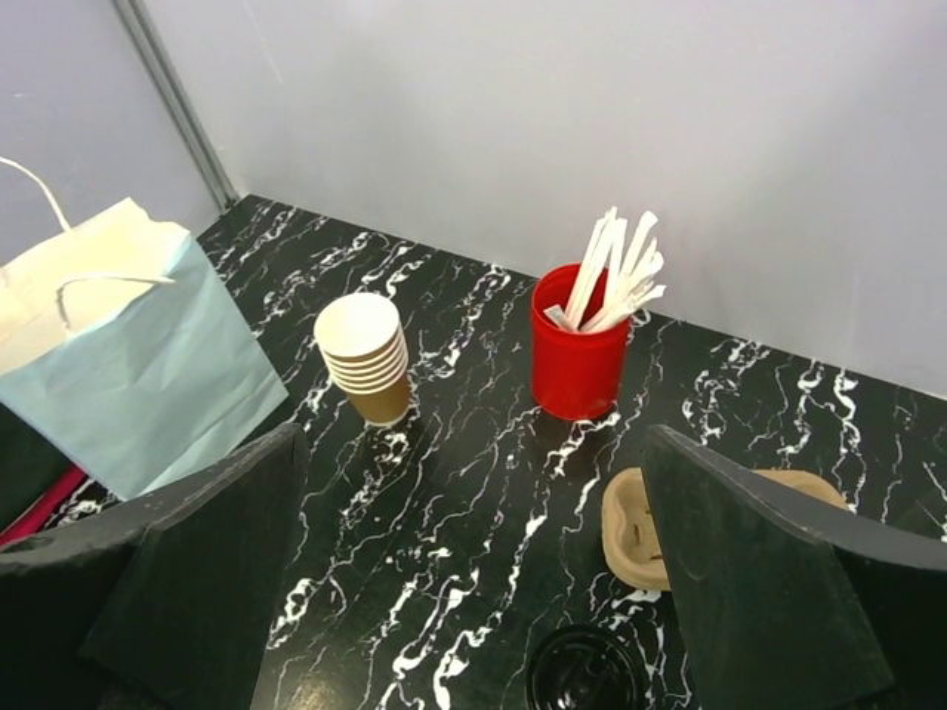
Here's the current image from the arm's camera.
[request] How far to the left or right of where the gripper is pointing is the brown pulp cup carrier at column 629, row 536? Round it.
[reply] right: 14cm
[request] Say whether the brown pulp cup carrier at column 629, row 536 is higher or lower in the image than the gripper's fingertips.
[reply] lower
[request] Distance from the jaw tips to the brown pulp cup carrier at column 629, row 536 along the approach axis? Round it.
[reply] 14cm
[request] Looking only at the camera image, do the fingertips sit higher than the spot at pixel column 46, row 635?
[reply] yes
